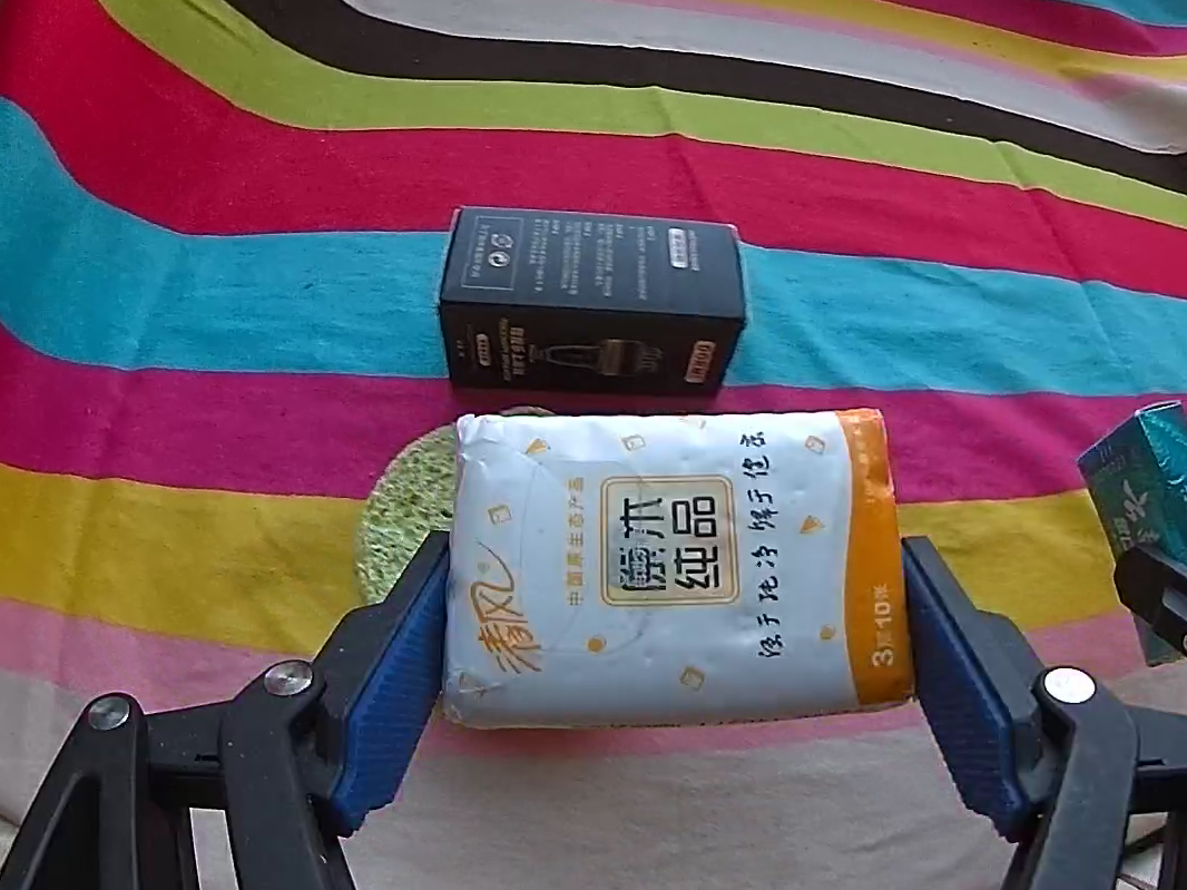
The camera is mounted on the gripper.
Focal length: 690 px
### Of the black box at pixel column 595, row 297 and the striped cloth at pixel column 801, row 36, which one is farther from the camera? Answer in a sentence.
Of the pair the striped cloth at pixel column 801, row 36 and the black box at pixel column 595, row 297, the one farther out is the striped cloth.

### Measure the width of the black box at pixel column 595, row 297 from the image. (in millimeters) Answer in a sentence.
Side to side, the width of the black box at pixel column 595, row 297 is about 52 mm.

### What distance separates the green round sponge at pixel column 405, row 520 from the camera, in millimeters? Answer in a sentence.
In this image, the depth of the green round sponge at pixel column 405, row 520 is roughly 157 mm.

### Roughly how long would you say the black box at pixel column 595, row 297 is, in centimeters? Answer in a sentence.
Tip to tip, the black box at pixel column 595, row 297 measures about 8.1 cm.

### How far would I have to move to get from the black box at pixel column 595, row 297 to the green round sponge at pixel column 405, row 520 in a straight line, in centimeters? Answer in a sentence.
The vector from the black box at pixel column 595, row 297 to the green round sponge at pixel column 405, row 520 has a length of 7.5 cm.

